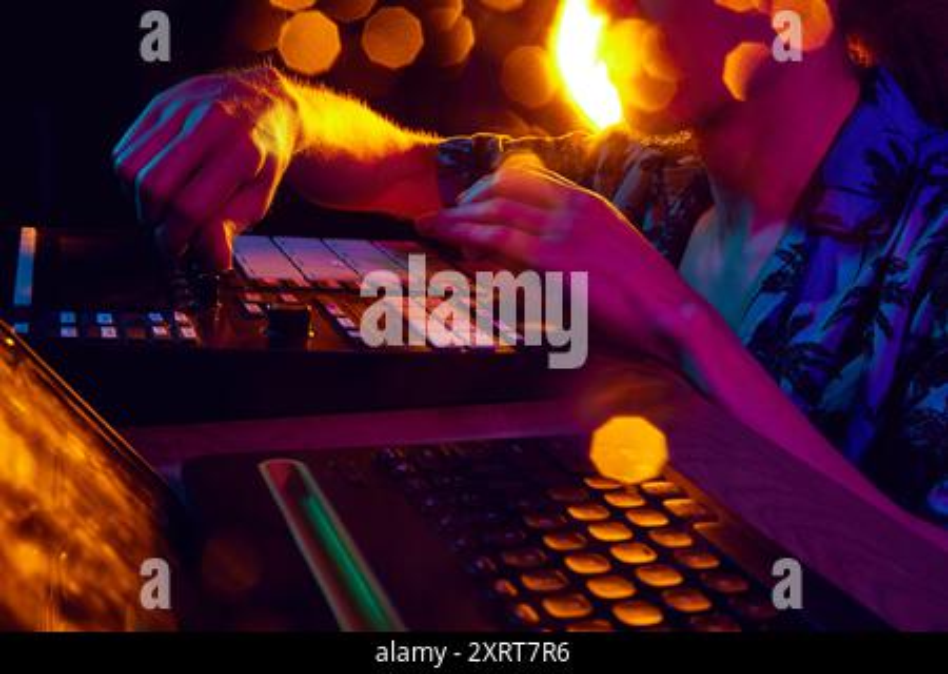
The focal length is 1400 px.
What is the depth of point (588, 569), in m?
0.53
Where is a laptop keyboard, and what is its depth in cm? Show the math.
Position in the image: (576, 540)
Endpoints: (378, 460), (782, 620)
Apparent size = √((782 - 378)² + (620 - 460)²) = 435 px
Physical size ≈ 17.0 cm
Depth = focal length × physical size / apparent size = 1400 × 17.0 / 435 = 54.7 cm
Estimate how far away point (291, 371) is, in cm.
68.8
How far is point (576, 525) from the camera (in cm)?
55.9
